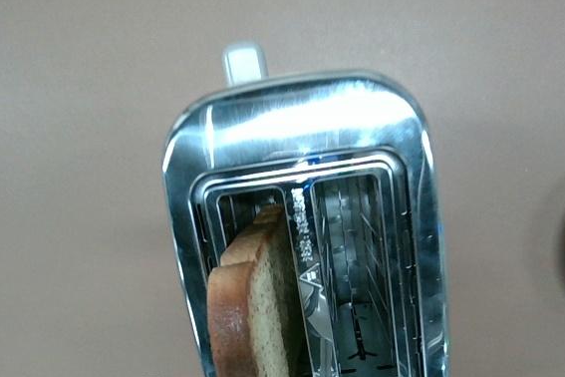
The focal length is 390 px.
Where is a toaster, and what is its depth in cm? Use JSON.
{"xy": [331, 146], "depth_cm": 20.0}
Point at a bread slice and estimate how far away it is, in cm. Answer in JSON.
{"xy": [255, 319], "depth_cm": 19.0}
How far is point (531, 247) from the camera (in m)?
0.40
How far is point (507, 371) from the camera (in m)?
0.43
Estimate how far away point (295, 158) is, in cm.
20.1
